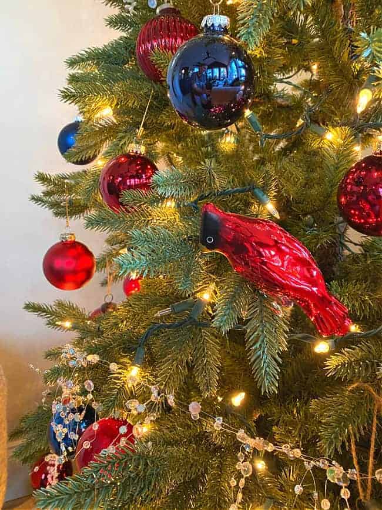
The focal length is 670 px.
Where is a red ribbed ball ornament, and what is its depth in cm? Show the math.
Position in the image: (162, 37)
Opposite edges: (141, 69), (179, 12)
Apparent span = √((179 − 141)² + (69 − 12)²) = 69 px
True span ≈ 6.7 cm
Distance = focal length × true span ÷ apparent span = 670 × 6.7 ÷ 69 = 65.1 cm
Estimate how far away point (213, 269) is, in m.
0.57
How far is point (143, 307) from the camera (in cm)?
63.4
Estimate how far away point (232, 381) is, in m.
0.65
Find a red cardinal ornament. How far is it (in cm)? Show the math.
Position in the image: (274, 265)
Opposite edges: (203, 208), (349, 323)
Apparent span = √((349 − 203)² + (323 − 208)²) = 186 px
True span ≈ 13.9 cm
Distance = focal length × true span ÷ apparent span = 670 × 13.9 ÷ 186 = 50.1 cm
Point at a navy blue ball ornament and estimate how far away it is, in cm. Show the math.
Position in the image: (211, 77)
Opposite edges: (207, 130), (215, 15)
Apparent span = √((215 − 207)² + (130 − 15)²) = 115 px
True span ≈ 8.7 cm
Distance = focal length × true span ÷ apparent span = 670 × 8.7 ÷ 115 = 50.7 cm
